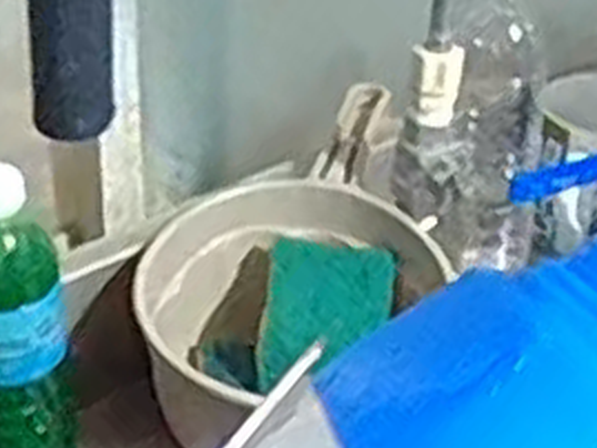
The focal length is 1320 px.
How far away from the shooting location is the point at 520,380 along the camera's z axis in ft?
1.054

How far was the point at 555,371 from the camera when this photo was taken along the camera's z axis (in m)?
0.321

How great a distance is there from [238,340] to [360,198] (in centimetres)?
10.9

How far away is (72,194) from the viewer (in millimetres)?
847

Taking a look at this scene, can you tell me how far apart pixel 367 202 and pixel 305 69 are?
0.182 meters

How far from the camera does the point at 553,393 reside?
0.316m

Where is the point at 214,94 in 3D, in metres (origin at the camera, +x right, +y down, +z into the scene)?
(-0.055, -0.085, 0.864)

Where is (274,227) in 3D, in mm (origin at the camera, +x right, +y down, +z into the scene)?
(-14, 2, 776)

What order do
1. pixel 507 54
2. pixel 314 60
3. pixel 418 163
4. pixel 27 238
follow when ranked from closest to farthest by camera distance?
pixel 27 238, pixel 418 163, pixel 507 54, pixel 314 60

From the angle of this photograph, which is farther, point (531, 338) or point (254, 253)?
point (254, 253)

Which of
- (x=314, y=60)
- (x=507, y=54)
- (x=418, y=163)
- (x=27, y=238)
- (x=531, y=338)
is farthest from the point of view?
(x=314, y=60)

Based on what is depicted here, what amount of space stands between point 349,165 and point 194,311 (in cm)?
12.4

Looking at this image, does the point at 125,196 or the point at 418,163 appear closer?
the point at 418,163

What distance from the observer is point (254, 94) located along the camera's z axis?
0.905 m

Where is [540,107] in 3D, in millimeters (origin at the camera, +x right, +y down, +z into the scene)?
(152, -74, 854)

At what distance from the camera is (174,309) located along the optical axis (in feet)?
2.504

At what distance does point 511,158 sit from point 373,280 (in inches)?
6.60

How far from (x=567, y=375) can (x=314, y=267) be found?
1.459 feet

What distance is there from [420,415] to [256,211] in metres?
0.456

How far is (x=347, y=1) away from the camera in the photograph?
1259mm

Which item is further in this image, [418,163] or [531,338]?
[418,163]

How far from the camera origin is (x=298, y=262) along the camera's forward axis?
762 millimetres

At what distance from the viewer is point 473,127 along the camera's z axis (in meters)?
0.872
